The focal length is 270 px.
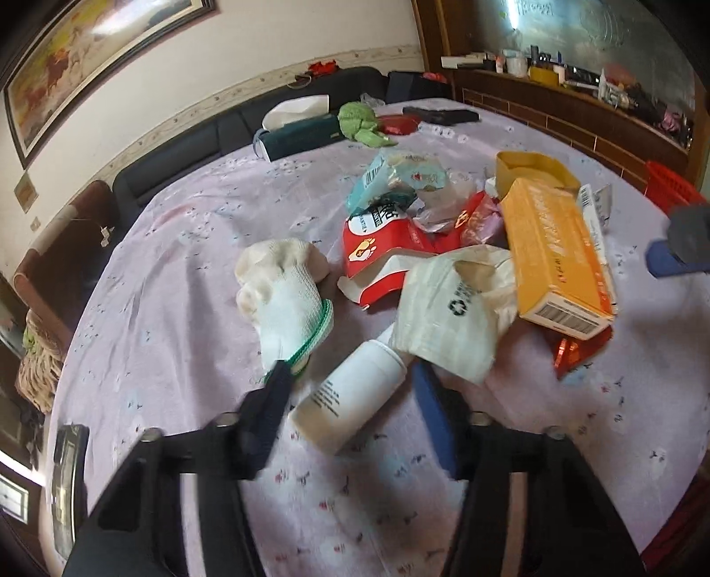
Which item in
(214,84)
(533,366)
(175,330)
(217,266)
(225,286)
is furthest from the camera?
(214,84)

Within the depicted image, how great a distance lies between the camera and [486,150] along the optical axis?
323 mm

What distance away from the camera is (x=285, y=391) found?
103 mm

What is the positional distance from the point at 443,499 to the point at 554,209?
0.167m

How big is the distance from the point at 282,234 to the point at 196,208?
234mm

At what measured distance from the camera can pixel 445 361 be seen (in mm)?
85

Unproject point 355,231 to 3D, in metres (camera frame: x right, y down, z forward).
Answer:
(0.001, -0.051, 0.215)

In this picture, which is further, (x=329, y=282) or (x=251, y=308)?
(x=329, y=282)

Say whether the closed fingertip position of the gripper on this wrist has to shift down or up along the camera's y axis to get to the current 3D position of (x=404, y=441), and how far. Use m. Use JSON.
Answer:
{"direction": "down", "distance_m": 0.040}

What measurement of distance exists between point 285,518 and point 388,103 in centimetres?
157.2

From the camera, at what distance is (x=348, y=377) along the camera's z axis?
12.3 centimetres

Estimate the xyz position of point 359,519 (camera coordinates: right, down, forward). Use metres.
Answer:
(0.003, 0.108, 0.098)

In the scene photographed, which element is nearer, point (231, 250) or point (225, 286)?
point (225, 286)

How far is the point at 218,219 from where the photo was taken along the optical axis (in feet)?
1.065

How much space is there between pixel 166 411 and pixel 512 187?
28.9 centimetres

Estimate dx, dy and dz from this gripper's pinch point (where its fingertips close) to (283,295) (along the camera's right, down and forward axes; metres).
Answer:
(-0.041, -0.034, 0.026)

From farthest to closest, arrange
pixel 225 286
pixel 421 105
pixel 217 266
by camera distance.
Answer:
pixel 421 105, pixel 217 266, pixel 225 286

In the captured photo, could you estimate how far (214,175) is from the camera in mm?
485

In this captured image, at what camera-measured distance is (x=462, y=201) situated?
0.567 ft

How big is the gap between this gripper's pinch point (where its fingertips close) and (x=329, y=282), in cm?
8.9

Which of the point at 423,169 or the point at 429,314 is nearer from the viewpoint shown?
the point at 429,314

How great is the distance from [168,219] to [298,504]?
19.16 inches

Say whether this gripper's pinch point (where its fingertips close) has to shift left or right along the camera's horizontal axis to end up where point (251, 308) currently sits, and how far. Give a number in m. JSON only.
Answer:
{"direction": "left", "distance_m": 0.066}

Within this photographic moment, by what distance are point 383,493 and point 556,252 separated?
0.140 m

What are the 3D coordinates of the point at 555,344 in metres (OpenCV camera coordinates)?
(0.116, 0.028, 0.124)

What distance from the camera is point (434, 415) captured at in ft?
0.296

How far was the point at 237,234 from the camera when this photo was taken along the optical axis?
286 millimetres
